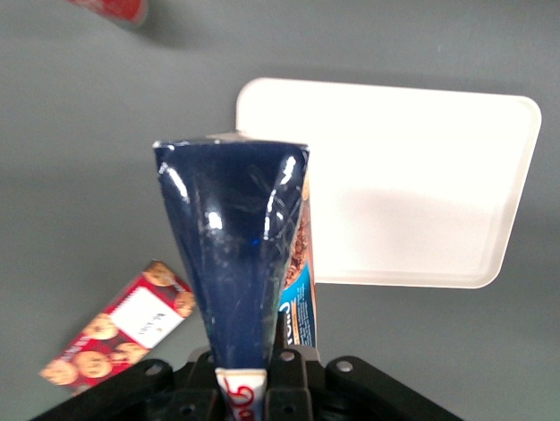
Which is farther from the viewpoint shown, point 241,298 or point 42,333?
point 42,333

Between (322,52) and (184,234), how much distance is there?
10.18 inches

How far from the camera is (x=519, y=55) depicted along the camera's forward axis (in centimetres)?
29.3

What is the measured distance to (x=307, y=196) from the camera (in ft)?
0.46

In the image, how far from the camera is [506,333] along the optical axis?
0.39m

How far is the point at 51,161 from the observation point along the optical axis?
32.8 cm

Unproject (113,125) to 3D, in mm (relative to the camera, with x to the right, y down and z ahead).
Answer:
(-152, -77, 316)

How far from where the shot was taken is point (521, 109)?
30.6 centimetres

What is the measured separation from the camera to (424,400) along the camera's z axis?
91 mm

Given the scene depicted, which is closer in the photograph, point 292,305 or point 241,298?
point 241,298

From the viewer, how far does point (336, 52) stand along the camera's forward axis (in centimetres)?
29.3

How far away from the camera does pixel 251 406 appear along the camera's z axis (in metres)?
0.09

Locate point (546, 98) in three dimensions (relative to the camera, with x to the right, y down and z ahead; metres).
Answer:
(0.233, -0.098, 0.302)

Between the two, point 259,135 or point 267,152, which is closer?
point 267,152

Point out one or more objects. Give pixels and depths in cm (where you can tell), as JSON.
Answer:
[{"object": "tray", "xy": [413, 173]}, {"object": "red cookie box", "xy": [118, 326], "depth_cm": 35.7}]

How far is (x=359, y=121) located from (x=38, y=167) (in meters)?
0.30

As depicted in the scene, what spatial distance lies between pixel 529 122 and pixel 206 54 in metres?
0.29

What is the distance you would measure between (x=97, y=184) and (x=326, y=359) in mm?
299
